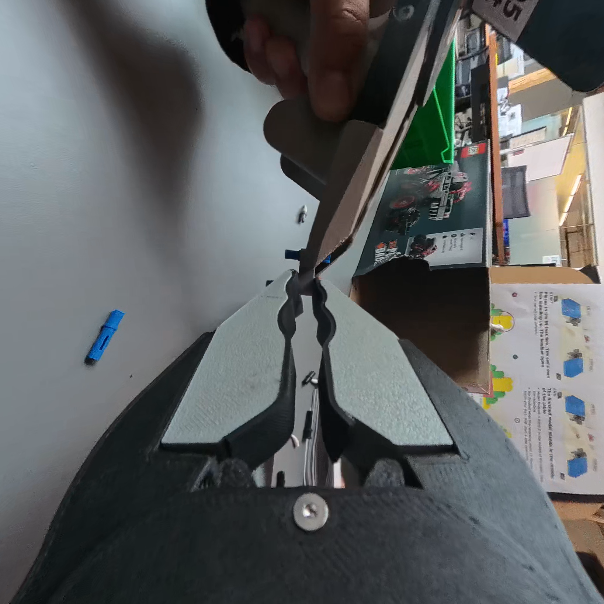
(1) Compare the depth of the Lego box at x=433, y=214 and the surface at x=415, y=580; which is closer to the camera?
Solution: the surface at x=415, y=580
(2) camera distance: the surface at x=261, y=58 less than the surface at x=413, y=262?
Solution: yes
(3) Which is at a greater distance from the camera, the sheet at x=575, y=386 or the surface at x=158, y=258?
Solution: the sheet at x=575, y=386
(4) Guess how far the surface at x=335, y=291 is from the lens.
Solution: 12 cm
(5) Give the range difference of the surface at x=460, y=207 relative to the surface at x=81, y=371.
Solution: 22 cm
(6) Let me check the distance from the Lego box at x=433, y=214 to the sheet at x=575, y=386.
Solution: 31 cm
